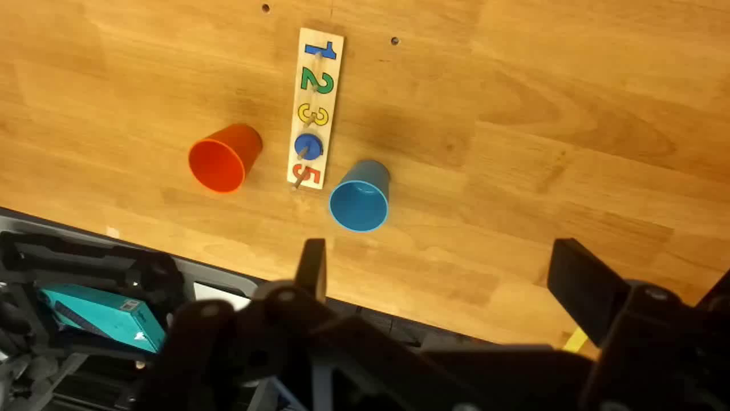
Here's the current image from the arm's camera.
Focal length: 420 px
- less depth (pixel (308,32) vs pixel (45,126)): pixel (308,32)
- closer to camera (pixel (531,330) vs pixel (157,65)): pixel (157,65)
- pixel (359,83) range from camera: 531 mm
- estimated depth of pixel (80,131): 651 mm
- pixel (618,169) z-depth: 530 mm
